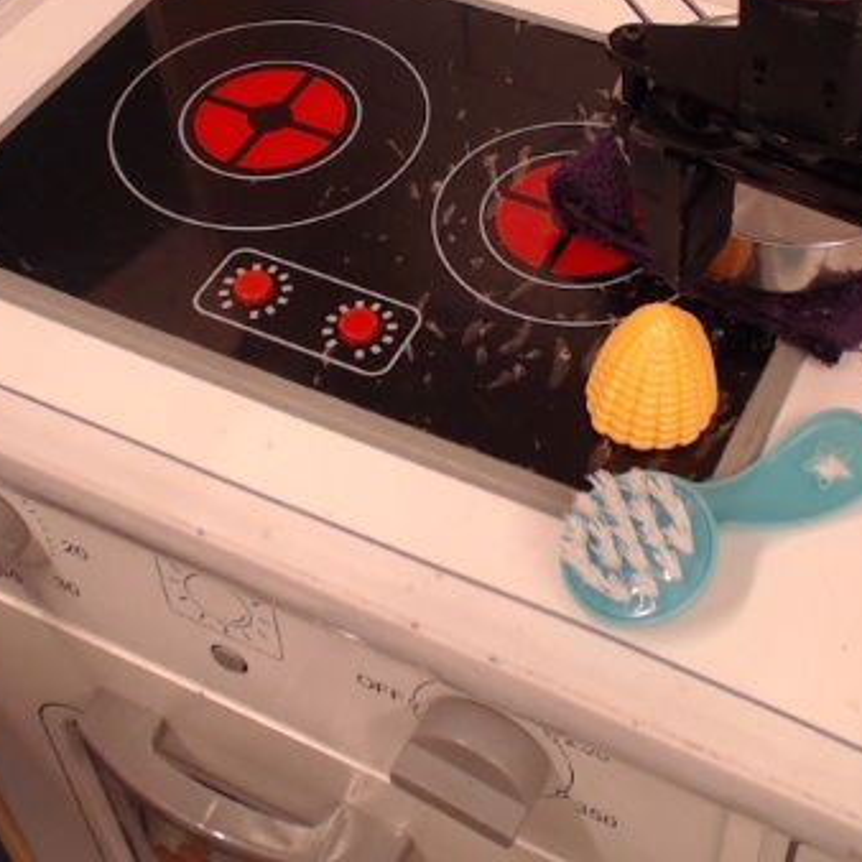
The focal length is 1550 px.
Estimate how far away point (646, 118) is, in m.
0.360
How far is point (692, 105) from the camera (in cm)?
36.1
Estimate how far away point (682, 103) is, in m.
0.357
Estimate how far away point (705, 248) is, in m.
0.393
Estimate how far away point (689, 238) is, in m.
0.381
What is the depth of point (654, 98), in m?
0.359
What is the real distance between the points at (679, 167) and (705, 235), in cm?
3.7
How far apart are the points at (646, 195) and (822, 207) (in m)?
0.043
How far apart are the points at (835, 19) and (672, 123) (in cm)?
6.2
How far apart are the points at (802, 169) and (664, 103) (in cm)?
3.5
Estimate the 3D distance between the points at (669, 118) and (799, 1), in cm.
6.8
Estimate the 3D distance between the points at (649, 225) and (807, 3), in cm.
9.4
